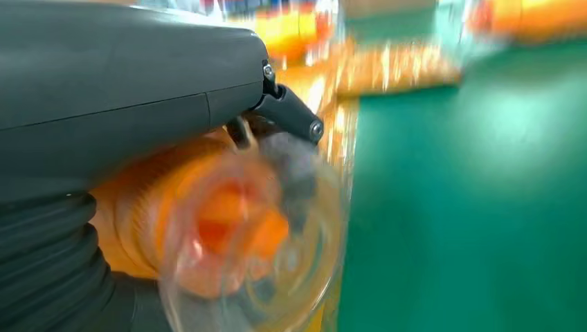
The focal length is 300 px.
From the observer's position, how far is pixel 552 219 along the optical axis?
114 millimetres

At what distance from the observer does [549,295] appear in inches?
3.74

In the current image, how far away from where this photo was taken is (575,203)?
117 millimetres

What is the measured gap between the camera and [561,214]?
11.5cm

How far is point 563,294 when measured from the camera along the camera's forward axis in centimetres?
9.4
